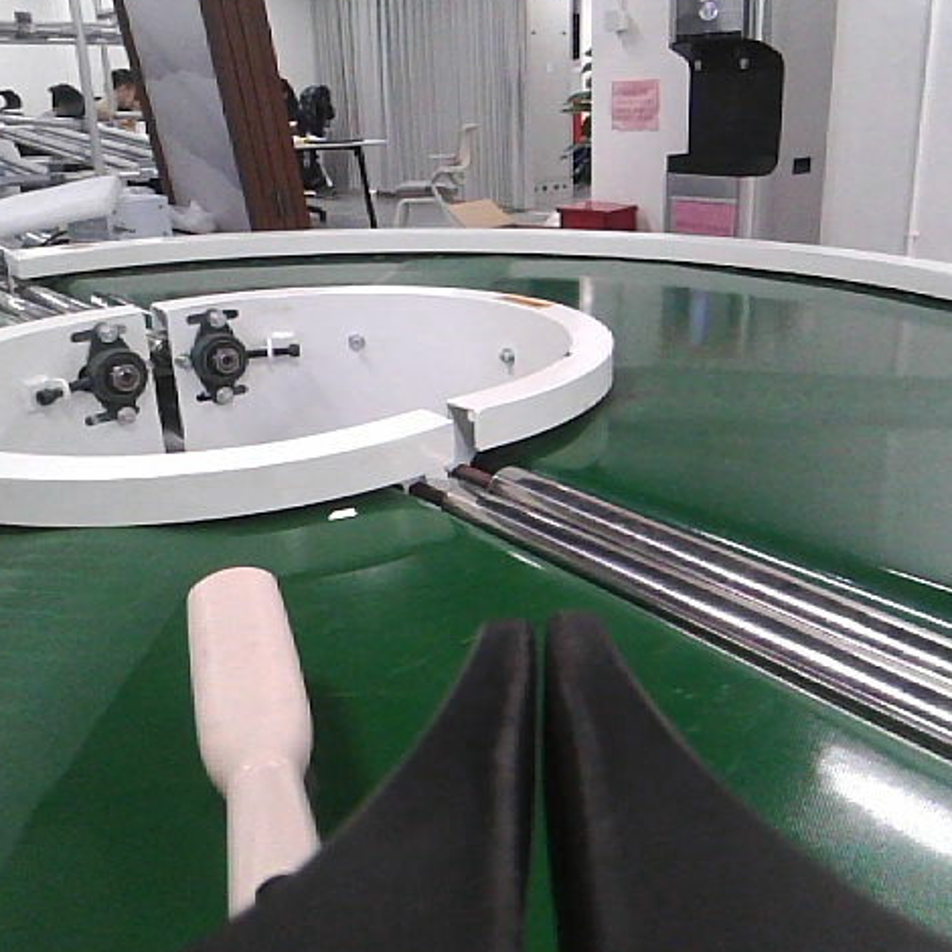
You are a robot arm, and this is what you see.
From the wrist camera, does the broom show up left or right of the gripper? -> Left.
Is the broom higher or lower than the gripper's aim point in the wrist camera, and by what distance? -> Down 5.9 inches.
